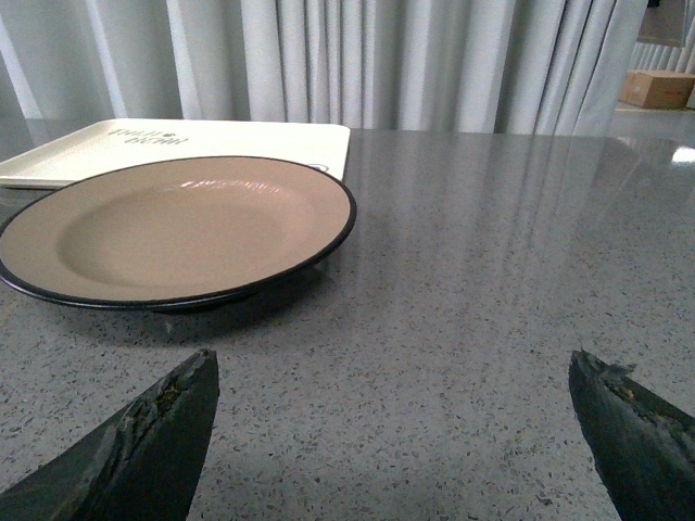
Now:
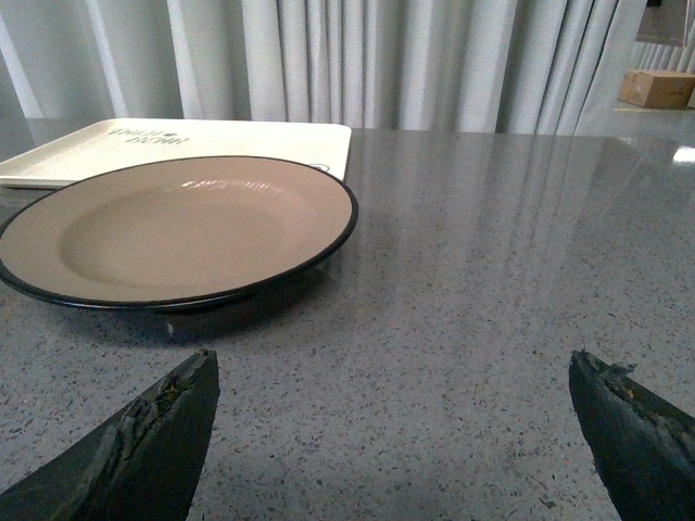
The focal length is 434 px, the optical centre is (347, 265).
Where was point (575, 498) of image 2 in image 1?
[571, 496]
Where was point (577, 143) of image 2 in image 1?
[575, 143]
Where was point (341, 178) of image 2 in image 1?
[340, 178]
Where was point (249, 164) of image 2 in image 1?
[248, 164]
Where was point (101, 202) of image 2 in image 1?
[100, 202]
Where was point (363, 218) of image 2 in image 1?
[361, 218]
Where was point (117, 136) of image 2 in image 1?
[117, 136]
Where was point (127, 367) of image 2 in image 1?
[127, 366]
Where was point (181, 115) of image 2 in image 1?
[181, 115]
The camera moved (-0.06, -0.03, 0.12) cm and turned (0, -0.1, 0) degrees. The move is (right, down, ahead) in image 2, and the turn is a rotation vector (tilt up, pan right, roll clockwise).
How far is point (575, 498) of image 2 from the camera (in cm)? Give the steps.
Match in image 1: (571, 496)
Lens distortion: small
Without the rotation = (571, 496) rotated by (0, 0.1, 0) degrees = (572, 496)
Parallax in x = 572 - 575 = -3 px, too small to triangulate
Estimated depth: about 17.1 cm
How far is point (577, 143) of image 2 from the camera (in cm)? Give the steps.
Match in image 1: (575, 143)
Lens distortion: small
Without the rotation = (575, 143) rotated by (0, 0.1, 0) degrees = (576, 143)
Parallax in x = 576 - 577 = -1 px, too small to triangulate
Estimated depth: about 64.4 cm
